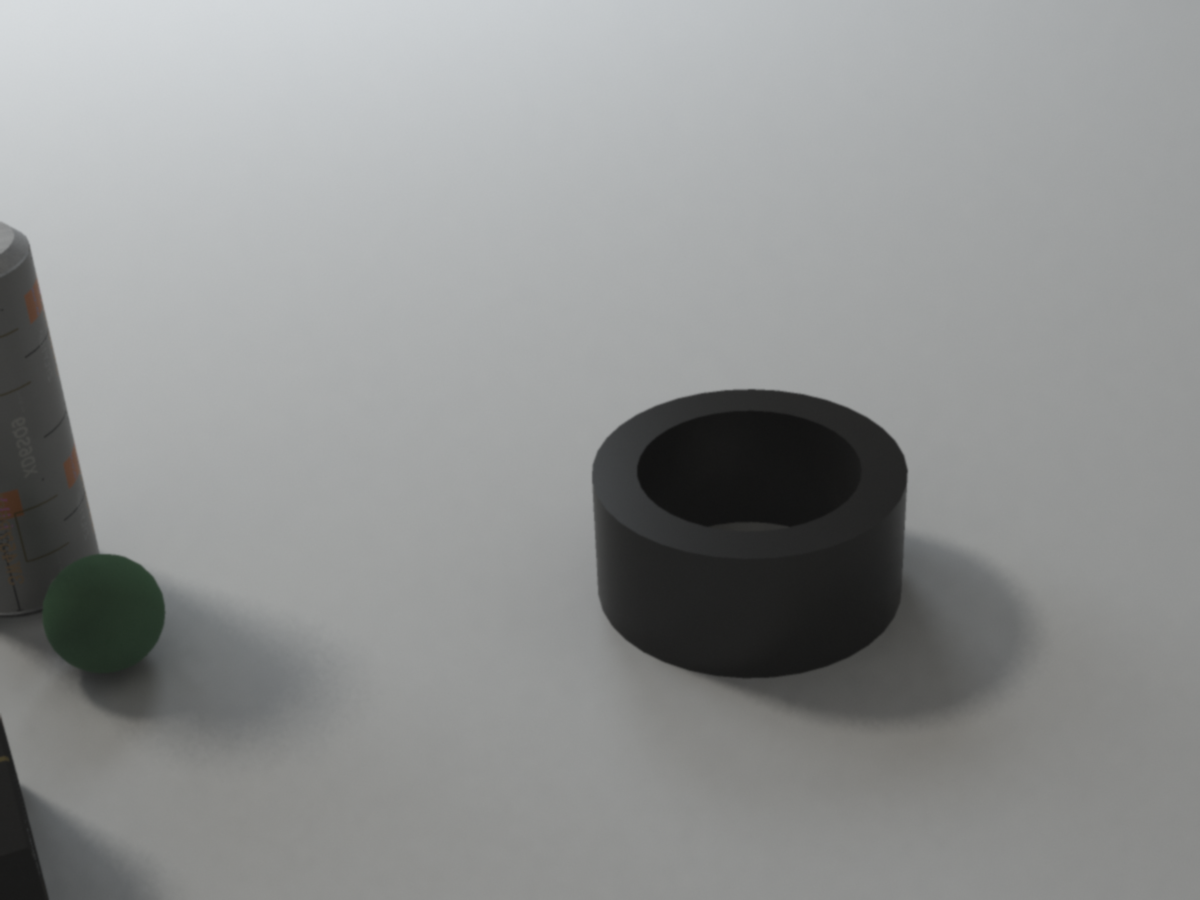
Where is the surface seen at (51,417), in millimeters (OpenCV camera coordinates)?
(-186, -11, 627)

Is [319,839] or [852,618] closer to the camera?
[319,839]

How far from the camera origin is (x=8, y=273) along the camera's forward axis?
594 mm

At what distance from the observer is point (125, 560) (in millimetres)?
616

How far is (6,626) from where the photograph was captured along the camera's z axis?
0.649 meters

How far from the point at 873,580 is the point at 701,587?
59mm

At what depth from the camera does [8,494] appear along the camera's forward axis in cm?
62.4

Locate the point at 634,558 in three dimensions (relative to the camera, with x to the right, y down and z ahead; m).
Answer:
(0.011, 0.035, 0.603)

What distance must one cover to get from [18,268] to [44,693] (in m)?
0.141

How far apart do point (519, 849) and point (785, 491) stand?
18.8cm

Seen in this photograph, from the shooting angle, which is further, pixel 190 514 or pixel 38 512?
pixel 190 514

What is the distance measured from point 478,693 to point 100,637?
12.4 centimetres

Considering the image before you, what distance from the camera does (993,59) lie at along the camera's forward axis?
108.0 cm

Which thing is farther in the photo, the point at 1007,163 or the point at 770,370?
the point at 1007,163

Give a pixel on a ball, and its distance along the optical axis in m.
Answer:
[103,613], 0.600 m

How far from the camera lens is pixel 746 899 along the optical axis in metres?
0.524

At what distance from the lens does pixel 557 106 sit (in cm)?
104.7

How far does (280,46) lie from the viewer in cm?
115.3
